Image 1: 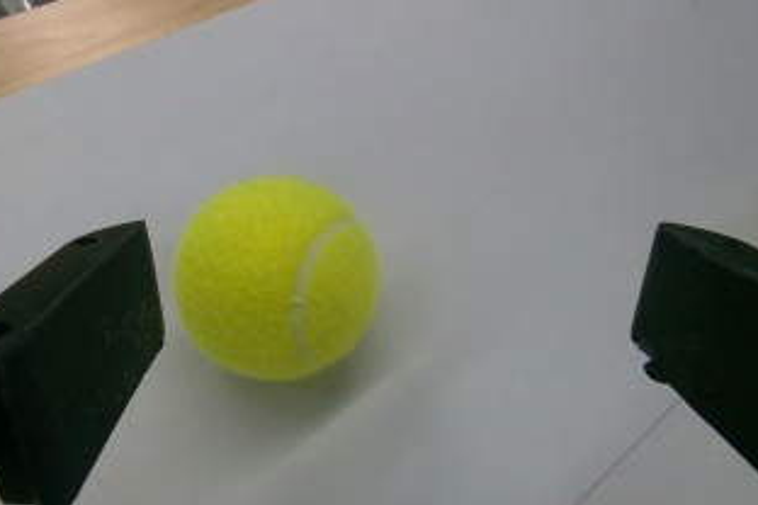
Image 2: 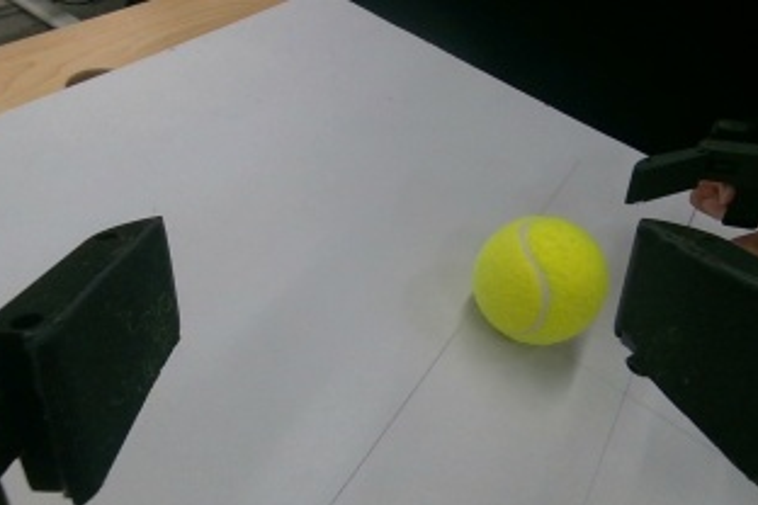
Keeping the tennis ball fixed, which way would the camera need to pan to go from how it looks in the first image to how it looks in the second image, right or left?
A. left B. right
A
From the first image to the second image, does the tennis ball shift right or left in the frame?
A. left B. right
B
